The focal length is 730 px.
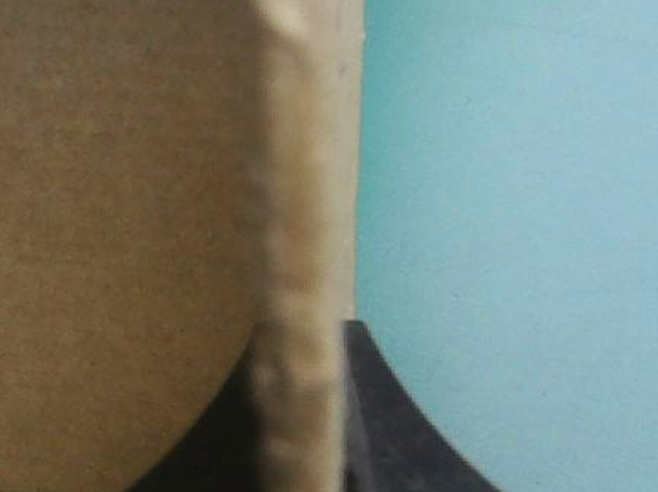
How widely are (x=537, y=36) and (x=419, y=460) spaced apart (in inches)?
16.46

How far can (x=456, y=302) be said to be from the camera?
1.297 feet

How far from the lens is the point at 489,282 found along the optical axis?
39.8 cm

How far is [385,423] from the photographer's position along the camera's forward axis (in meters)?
0.089

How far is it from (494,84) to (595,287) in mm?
137

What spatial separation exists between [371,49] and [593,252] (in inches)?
7.31

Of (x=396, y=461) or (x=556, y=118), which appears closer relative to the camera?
(x=396, y=461)

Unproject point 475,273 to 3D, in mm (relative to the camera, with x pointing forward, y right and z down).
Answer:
(400, 79, 14)

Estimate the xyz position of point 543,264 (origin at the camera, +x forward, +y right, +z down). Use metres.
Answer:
(0.397, 0.114, 0.009)

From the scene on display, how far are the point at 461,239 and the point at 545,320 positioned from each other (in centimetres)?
6.1

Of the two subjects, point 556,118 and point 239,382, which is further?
point 556,118

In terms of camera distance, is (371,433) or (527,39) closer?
(371,433)

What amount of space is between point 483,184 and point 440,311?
0.080 metres

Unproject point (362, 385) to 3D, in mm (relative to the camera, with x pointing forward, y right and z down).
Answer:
(98, 4, 18)

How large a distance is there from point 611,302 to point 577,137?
98mm

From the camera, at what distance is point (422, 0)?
47.4cm

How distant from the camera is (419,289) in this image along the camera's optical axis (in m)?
0.401

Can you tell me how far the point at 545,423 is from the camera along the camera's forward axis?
14.42 inches

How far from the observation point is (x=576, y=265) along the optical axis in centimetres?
39.4

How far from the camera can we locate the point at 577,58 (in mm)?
441

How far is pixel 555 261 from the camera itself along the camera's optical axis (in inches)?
15.60
